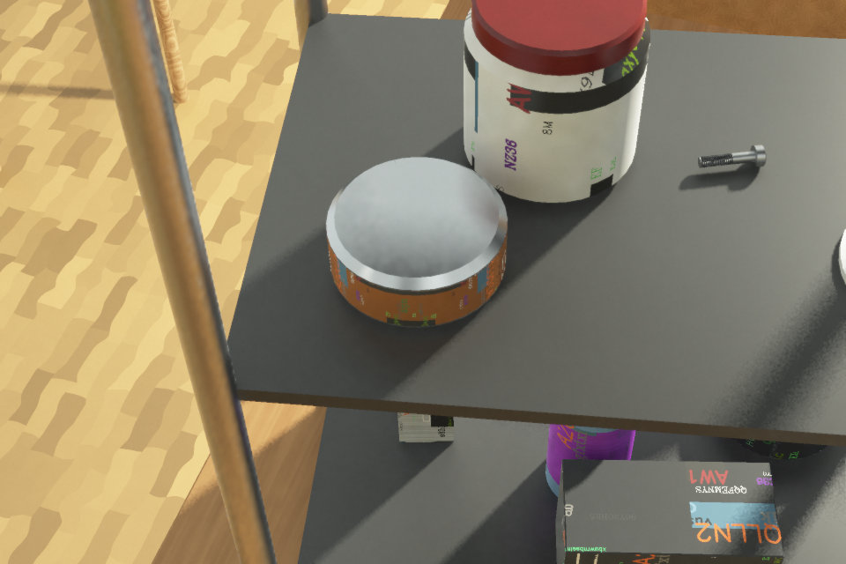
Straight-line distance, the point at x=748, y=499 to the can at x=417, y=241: 30.3 cm.
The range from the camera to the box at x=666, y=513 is 77.4 cm.
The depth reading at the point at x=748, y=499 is 77.9 cm.
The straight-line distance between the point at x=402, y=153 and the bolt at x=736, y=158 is 17.2 cm.
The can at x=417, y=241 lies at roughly 60.0 cm from the camera.
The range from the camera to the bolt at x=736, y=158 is 66.9 cm.
